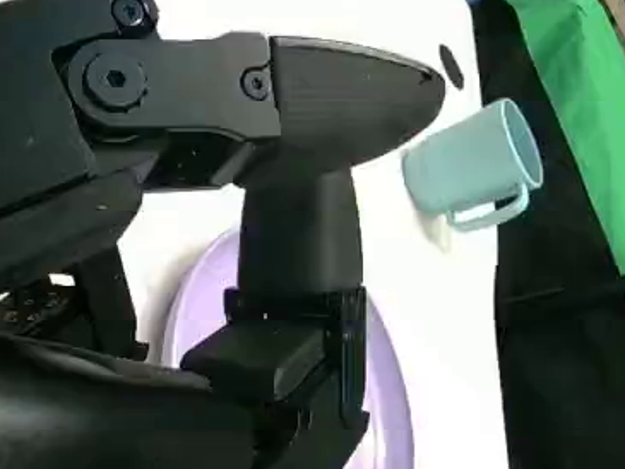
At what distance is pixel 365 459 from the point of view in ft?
1.12

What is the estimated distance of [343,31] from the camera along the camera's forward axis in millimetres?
531

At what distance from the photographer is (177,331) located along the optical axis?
0.27 m

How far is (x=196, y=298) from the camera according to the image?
289 mm

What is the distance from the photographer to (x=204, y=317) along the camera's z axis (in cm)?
29.3

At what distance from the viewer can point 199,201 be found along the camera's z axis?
0.33 m
